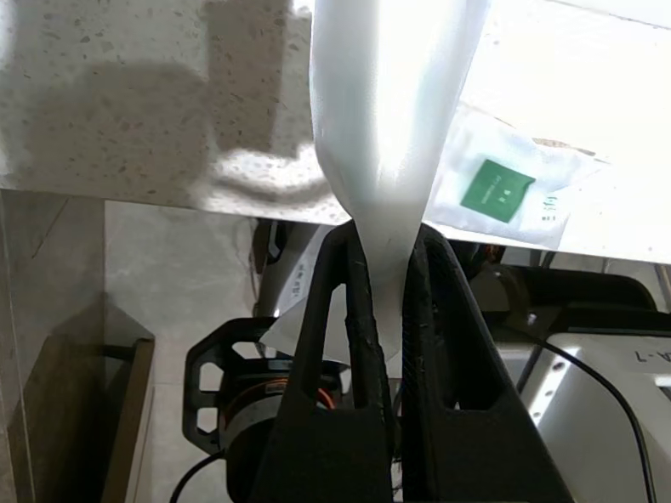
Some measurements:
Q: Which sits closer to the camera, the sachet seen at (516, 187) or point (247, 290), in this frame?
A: The sachet seen at (516, 187)
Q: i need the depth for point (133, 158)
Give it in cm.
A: 26.3 centimetres
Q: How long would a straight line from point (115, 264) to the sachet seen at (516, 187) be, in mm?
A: 1043 millimetres
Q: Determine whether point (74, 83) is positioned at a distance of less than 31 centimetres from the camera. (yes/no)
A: Yes
